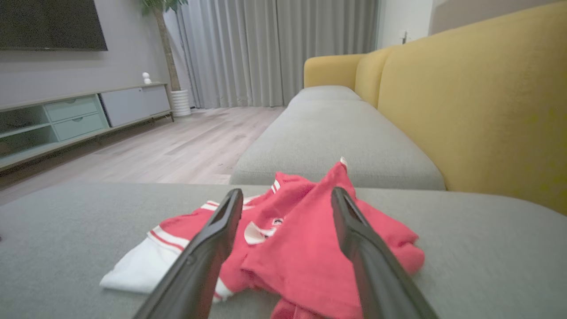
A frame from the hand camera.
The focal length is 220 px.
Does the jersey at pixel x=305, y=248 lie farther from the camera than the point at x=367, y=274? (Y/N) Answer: Y.
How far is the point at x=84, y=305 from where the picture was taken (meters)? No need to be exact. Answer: 0.20 meters.
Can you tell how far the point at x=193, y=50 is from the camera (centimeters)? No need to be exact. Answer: 343 centimeters.
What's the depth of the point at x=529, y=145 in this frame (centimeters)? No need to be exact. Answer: 39 centimeters.
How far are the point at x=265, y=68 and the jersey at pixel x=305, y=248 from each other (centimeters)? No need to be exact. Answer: 363 centimeters.
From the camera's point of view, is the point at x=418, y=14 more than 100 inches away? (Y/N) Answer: N.
